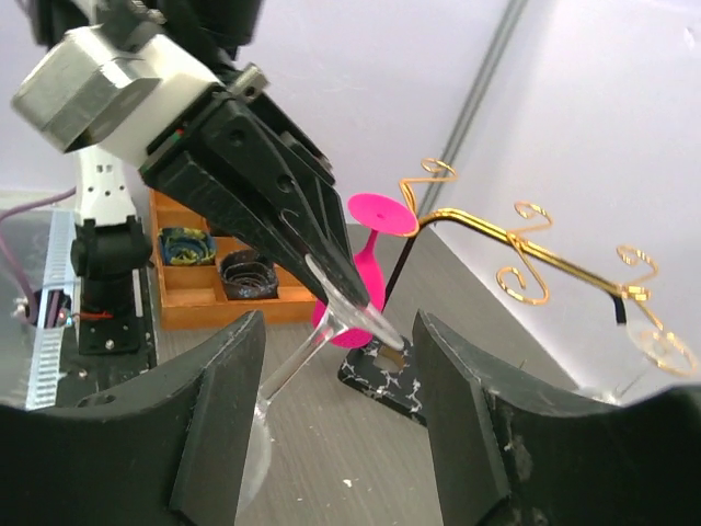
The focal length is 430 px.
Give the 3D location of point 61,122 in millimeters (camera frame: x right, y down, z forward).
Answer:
(-104, -53, 156)

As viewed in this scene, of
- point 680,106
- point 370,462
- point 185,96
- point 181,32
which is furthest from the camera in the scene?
point 680,106

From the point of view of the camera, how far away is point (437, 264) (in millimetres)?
995

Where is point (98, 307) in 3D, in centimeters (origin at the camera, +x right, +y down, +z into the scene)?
(-33.5, 5.3, 58.0)

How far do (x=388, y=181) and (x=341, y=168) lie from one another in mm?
141

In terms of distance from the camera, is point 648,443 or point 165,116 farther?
point 165,116

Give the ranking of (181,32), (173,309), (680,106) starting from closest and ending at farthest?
1. (181,32)
2. (173,309)
3. (680,106)

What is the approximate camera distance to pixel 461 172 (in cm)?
107.3

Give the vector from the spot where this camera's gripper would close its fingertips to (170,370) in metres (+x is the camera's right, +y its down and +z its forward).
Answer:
(-0.035, 0.004, -0.059)

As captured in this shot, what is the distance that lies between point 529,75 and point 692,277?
50.6cm

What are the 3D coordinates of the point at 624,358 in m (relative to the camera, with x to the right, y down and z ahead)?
(0.488, 0.158, 0.742)

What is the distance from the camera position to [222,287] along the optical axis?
0.638 m

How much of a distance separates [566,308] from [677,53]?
1.498 ft

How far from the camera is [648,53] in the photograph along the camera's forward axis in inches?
27.59

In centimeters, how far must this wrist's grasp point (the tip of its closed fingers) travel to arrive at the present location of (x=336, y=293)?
7.9

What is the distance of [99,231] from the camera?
0.517 metres

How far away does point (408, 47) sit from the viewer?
0.882 meters

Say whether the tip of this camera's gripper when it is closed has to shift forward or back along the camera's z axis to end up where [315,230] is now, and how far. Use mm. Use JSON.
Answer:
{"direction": "forward", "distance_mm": 74}

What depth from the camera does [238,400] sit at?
11.2 cm

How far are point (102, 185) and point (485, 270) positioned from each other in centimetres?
80.4

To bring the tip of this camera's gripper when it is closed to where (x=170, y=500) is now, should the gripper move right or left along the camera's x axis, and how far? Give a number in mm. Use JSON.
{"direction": "left", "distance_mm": 27}

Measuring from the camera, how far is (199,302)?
2.014ft

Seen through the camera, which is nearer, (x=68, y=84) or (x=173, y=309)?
(x=68, y=84)

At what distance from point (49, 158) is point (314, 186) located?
0.713 metres

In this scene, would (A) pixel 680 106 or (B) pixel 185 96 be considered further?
(A) pixel 680 106

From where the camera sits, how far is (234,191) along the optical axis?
0.699ft

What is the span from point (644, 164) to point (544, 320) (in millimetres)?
339
